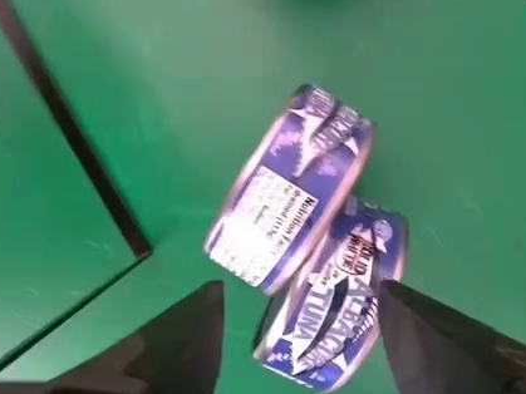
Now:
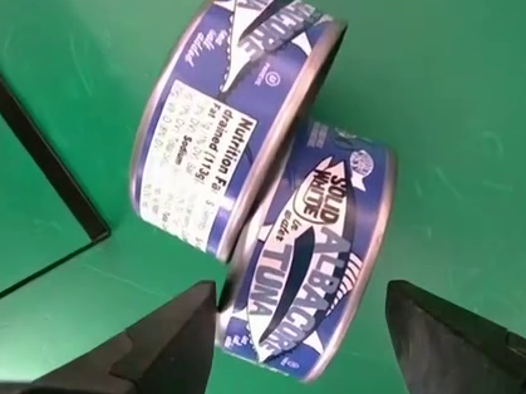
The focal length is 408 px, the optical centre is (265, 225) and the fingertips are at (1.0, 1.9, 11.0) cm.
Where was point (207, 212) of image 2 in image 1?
[270, 259]
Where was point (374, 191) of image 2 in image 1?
[392, 252]
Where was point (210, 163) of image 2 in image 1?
[279, 225]
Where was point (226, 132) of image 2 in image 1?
[295, 205]
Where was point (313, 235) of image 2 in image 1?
[347, 282]
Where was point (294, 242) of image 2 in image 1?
[334, 287]
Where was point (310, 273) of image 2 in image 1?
[343, 310]
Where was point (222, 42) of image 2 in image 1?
[297, 140]
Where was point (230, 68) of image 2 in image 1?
[301, 160]
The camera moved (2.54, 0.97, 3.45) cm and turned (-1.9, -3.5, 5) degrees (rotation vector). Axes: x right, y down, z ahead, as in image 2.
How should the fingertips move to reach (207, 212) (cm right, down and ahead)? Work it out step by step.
Same point in image 1: (270, 259)
Lens distortion: small
Without the rotation = (270, 259) rotated by (1.9, 3.5, -5) degrees = (297, 244)
Shift in x = 297 - 207 = 90 px
Pixels from centre = 297 - 265 = 32 px
Depth = (focal length * move right - pixels from centre * move ahead) / shift = (408 * 2.54 - 32 * 3.45) / 90 = (1036.32 - 110.4) / 90 = 925.92 / 90 = 10.3 cm
Right of the camera = (x - centre x) * depth / focal length = (207 - 265) * 10.3 / 408 = -1.5 cm
Down from the camera = (y - centre y) * depth / focal length = (212 - 225) * 10.3 / 408 = -0.3 cm
Offset = (right, down, depth) - fingertips = (-1.5, -0.3, 10.3) - (1.0, 1.9, 11.0) = (-2.5, -2.2, -0.7) cm
Is that point where the fingertips would close? no
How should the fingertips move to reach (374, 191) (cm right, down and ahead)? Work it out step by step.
Same point in image 1: (392, 252)
Lens distortion: small
Without the rotation = (392, 252) rotated by (1.9, 3.5, -5) degrees = (421, 226)
Shift in x = 421 - 374 = 47 px
Pixels from centre = 421 - 265 = 156 px
Depth = (focal length * move right - pixels from centre * move ahead) / shift = (408 * 2.54 - 156 * 3.45) / 47 = (1036.32 - 538.2) / 47 = 498.12 / 47 = 10.6 cm
Right of the camera = (x - centre x) * depth / focal length = (374 - 265) * 10.6 / 408 = 2.8 cm
Down from the camera = (y - centre y) * depth / focal length = (191 - 225) * 10.6 / 408 = -0.9 cm
Offset = (right, down, depth) - fingertips = (2.8, -0.9, 10.6) - (1.0, 1.9, 11.0) = (1.8, -2.8, -0.4) cm
Is that point where the fingertips would close? no
